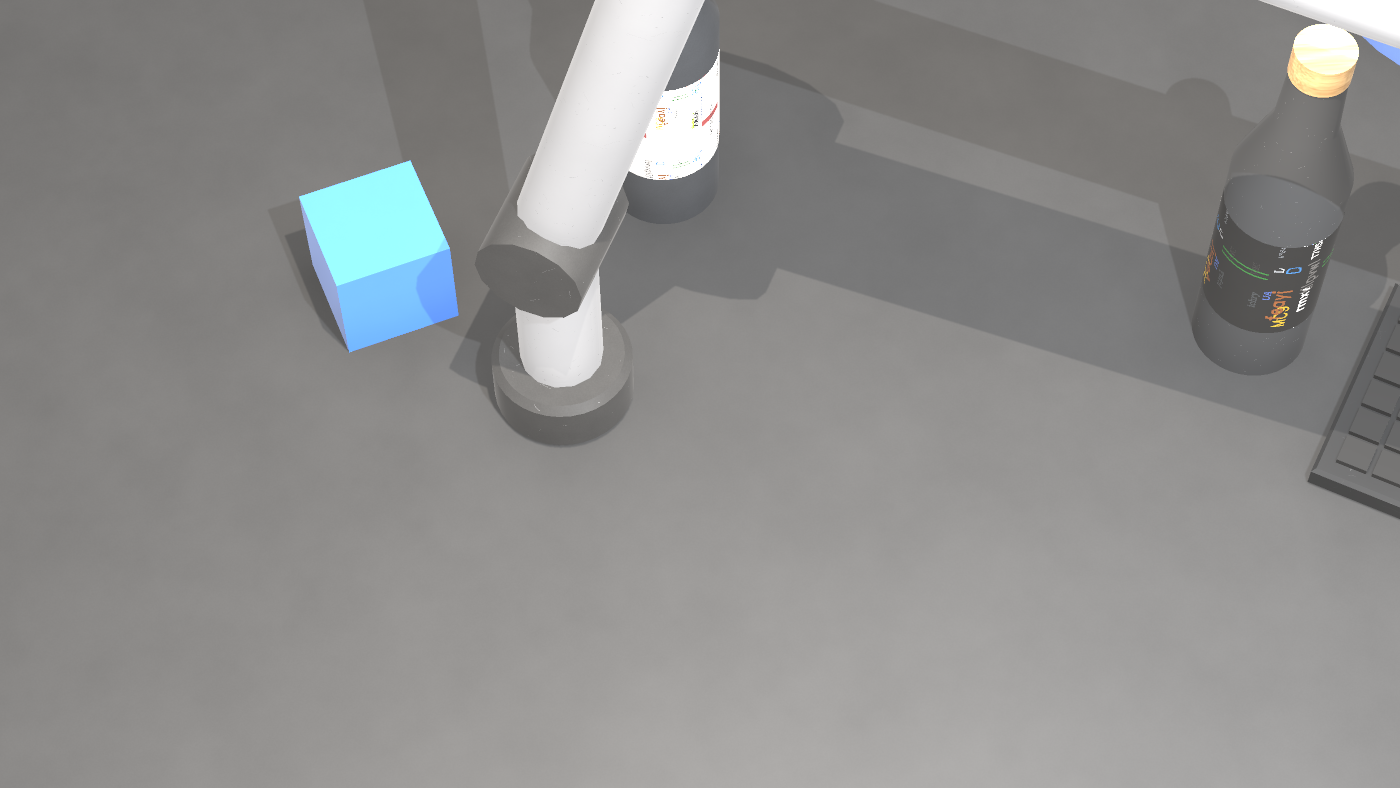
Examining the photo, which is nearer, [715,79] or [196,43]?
[715,79]

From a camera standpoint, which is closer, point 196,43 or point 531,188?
point 531,188

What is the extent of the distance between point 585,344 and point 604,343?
3.9 cm

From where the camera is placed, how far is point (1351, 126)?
5.278ft

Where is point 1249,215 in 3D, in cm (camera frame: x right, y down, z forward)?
(26.8, -8.7, 141.6)

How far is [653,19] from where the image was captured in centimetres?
120.0

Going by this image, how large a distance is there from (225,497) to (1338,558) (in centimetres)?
56.5

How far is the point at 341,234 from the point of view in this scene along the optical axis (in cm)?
149.6

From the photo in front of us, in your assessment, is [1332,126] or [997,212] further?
[997,212]

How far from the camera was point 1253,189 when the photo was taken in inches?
55.33

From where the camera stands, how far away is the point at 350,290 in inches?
58.52

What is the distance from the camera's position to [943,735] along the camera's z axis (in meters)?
1.409

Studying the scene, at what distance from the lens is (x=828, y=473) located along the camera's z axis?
1.489 m

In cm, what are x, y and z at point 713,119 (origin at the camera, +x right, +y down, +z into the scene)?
(0.7, -14.4, 152.4)

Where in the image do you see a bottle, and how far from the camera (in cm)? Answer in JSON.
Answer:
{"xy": [1280, 214], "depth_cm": 140.4}

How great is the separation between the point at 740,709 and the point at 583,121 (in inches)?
12.41

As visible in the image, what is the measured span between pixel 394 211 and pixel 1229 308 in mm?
432

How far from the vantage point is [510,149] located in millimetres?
1602
